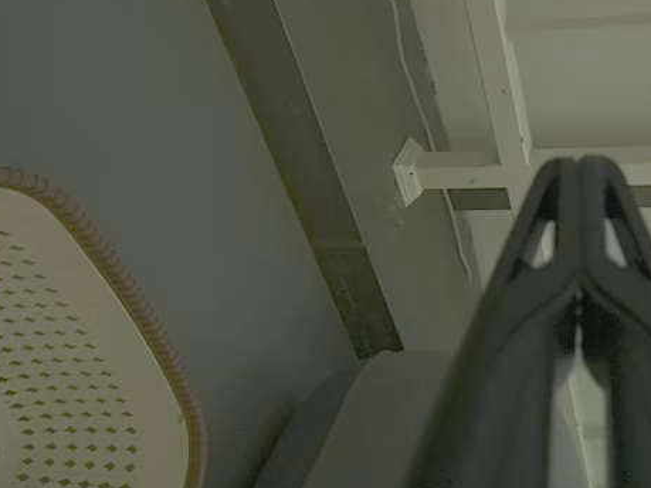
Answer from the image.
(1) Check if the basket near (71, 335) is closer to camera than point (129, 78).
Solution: Yes
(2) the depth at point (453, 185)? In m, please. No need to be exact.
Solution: Roughly 0.97 metres from the viewpoint.
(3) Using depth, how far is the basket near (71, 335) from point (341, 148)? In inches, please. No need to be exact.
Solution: Just about 16 inches.
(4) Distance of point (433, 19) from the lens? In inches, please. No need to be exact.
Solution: Estimated at 41 inches.
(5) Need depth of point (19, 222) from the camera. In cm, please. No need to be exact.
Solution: 45 centimetres from the camera.
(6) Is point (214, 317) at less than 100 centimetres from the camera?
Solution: Yes
